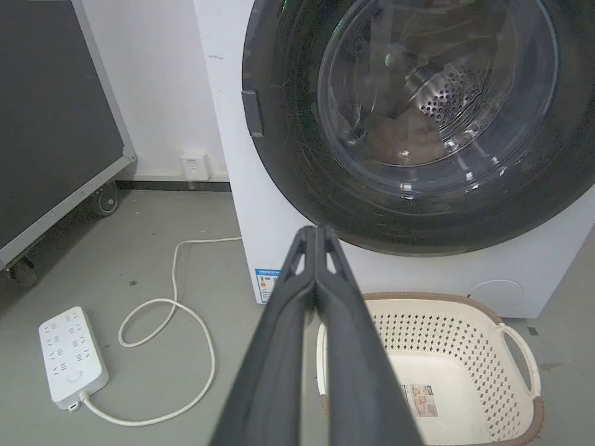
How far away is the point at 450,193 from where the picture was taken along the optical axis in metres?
0.456

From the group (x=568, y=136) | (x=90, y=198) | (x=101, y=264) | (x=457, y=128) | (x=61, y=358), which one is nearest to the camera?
(x=568, y=136)

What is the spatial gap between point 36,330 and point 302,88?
86.1 centimetres

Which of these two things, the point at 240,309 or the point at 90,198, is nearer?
the point at 240,309

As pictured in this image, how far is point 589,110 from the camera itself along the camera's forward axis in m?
0.329

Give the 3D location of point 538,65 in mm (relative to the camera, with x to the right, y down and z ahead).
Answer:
(306, -200, 347)

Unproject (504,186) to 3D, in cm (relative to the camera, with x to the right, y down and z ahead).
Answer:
(30.1, -5.3, 41.3)

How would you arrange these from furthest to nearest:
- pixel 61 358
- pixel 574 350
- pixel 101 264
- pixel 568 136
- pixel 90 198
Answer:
pixel 90 198 → pixel 101 264 → pixel 61 358 → pixel 574 350 → pixel 568 136

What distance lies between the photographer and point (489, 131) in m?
0.427

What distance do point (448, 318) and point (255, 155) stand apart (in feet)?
1.492

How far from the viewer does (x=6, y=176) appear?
2.451 ft

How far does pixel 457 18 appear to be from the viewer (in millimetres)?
349

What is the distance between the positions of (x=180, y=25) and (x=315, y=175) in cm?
78.5

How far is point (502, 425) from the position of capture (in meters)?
0.434

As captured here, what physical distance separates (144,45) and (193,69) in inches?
6.52

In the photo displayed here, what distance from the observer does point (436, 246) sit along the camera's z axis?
1.558ft

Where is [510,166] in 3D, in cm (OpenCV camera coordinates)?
(30.6, -8.1, 40.7)

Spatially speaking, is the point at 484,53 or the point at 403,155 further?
the point at 403,155

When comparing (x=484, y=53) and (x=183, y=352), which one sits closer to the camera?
(x=484, y=53)

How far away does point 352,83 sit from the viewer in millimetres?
427

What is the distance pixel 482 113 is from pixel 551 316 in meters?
0.536

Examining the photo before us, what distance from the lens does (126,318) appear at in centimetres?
77.0

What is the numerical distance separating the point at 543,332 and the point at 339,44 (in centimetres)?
71.2
